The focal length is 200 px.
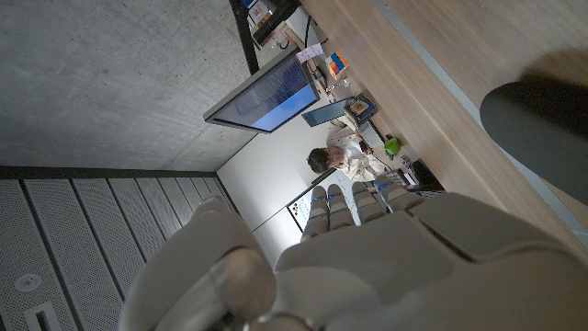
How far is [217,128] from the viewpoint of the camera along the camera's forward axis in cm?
195.7

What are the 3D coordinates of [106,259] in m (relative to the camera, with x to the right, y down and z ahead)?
(-1.100, 0.450, 1.186)

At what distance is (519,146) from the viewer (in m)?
0.18

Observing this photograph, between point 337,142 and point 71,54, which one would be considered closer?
point 71,54

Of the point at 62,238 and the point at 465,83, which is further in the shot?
the point at 62,238

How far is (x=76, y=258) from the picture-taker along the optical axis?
108.3cm

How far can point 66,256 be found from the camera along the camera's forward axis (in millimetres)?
1056

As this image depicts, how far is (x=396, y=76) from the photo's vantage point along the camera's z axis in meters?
0.36

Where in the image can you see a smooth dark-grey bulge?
(538, 124)

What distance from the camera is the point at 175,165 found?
6.708 ft

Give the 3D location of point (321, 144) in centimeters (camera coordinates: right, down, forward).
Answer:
(30.3, -32.9, 235.9)

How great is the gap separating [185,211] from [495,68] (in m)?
2.13

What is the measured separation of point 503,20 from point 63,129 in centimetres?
167.2

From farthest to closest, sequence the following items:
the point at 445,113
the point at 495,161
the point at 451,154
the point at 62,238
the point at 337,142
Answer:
the point at 337,142 > the point at 62,238 > the point at 451,154 > the point at 445,113 > the point at 495,161

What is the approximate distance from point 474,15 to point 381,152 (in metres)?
0.89

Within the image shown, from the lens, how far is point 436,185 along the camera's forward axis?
0.59m

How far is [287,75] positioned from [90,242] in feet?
4.63

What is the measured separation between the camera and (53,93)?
0.92 meters
